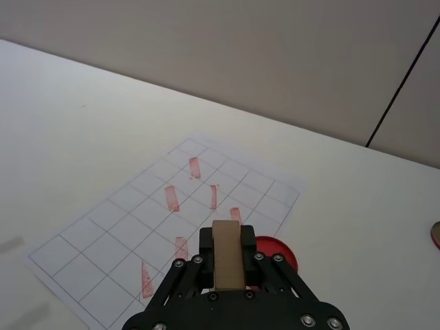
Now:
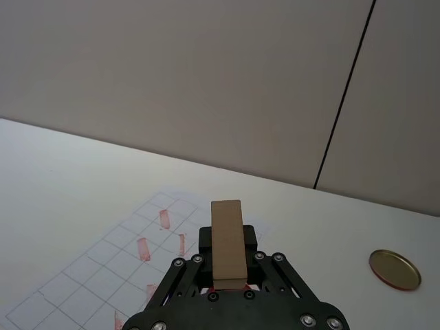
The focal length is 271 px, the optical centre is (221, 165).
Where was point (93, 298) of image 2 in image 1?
[118, 246]
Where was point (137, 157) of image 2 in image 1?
[167, 98]
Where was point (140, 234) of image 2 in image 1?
[168, 181]
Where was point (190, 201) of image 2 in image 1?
[224, 151]
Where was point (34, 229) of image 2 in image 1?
[57, 168]
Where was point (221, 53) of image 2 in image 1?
out of view
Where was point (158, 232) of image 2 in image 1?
[188, 182]
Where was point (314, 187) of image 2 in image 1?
[367, 145]
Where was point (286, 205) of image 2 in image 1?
[333, 164]
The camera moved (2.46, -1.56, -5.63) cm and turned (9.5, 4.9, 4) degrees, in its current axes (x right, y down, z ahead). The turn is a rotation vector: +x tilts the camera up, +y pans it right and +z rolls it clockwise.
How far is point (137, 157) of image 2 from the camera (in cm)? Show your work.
Same point in image 1: (167, 98)
Lens distortion: small
With the camera's turn undone = (167, 98) rotated by (-9.5, -4.9, -4) degrees = (141, 148)
Parallax in y = 148 - 157 = -9 px, too small to triangulate
Depth by eye ≈ 58.7 cm
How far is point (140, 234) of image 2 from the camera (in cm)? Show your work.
Same point in image 1: (168, 181)
Lens distortion: small
With the camera's turn undone = (168, 181) rotated by (-9.5, -4.9, -4) degrees = (145, 232)
Parallax in x = 145 - 140 = 5 px, too small to triangulate
Depth by eye ≈ 41.2 cm
